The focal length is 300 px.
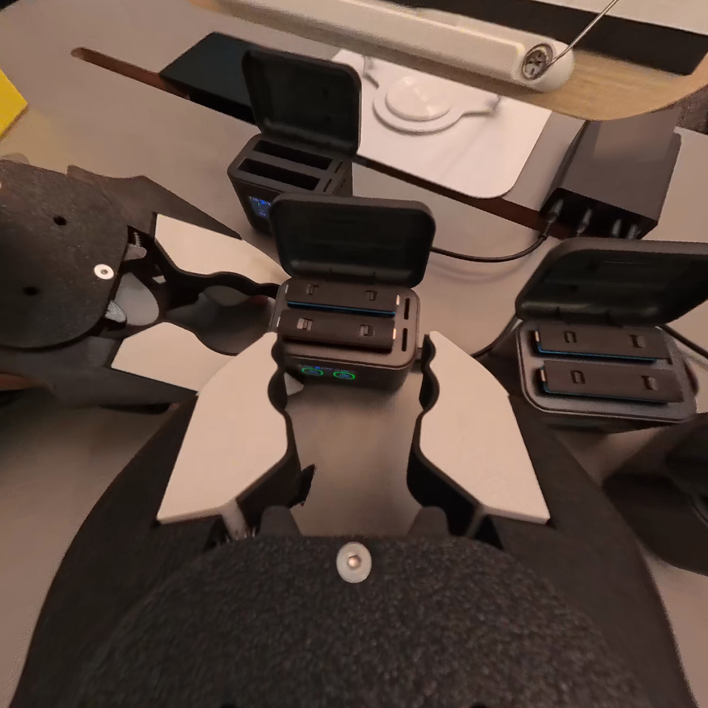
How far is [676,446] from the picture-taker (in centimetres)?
12.5

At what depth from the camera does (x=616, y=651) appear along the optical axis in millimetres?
43

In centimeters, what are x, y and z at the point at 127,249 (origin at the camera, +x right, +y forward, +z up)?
(-9.9, 13.0, 4.6)

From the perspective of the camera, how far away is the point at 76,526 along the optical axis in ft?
0.538

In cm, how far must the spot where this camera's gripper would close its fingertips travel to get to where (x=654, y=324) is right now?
15.2

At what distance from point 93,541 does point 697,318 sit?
1.056 ft

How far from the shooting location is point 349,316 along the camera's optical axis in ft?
0.477

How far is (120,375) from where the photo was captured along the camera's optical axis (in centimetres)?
12.2

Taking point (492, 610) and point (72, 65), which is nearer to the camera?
point (492, 610)

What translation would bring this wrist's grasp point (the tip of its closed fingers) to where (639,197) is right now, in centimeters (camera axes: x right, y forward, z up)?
(19.9, 6.3, 10.1)

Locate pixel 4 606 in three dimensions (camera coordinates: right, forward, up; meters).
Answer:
(-0.178, 0.151, -0.129)

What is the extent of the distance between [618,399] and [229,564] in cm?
16.4

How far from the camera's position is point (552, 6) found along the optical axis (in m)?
0.128

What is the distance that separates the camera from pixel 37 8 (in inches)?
14.75

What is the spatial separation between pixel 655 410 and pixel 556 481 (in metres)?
0.109

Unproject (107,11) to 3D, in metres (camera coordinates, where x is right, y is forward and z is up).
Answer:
(-0.307, 0.369, 0.426)

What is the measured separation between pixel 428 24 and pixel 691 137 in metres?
0.297

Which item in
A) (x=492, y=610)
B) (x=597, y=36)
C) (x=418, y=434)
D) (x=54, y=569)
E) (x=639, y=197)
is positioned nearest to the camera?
(x=492, y=610)

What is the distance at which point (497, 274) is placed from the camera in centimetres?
21.8

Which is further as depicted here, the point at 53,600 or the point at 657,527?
the point at 657,527

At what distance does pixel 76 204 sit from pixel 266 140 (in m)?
0.130

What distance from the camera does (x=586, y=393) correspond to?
0.130m

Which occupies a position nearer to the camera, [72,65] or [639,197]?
[639,197]

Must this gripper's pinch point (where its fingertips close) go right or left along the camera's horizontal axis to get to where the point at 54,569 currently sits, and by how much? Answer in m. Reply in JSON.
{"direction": "left", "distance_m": 0.158}

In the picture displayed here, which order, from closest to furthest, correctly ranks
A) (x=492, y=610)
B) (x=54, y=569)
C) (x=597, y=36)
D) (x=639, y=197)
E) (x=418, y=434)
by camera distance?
1. (x=492, y=610)
2. (x=418, y=434)
3. (x=597, y=36)
4. (x=54, y=569)
5. (x=639, y=197)

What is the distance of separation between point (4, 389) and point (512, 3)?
0.288m

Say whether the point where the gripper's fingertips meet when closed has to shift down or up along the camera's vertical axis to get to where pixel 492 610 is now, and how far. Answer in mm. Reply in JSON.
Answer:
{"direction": "down", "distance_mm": 47}
